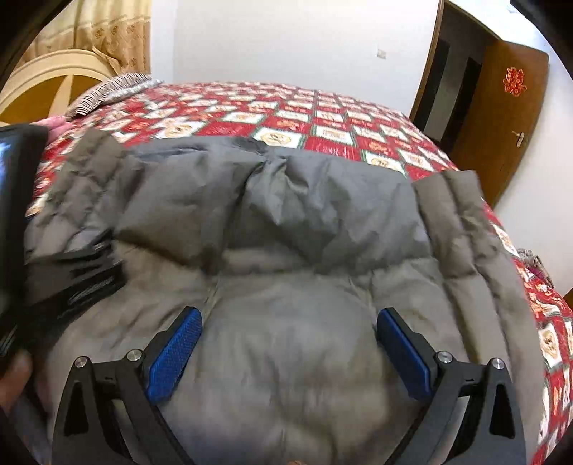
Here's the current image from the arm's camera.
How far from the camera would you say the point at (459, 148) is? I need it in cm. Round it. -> Approx. 185 cm
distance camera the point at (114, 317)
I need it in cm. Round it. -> Approx. 10 cm
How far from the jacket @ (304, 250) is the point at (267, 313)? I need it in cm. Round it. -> Approx. 5 cm
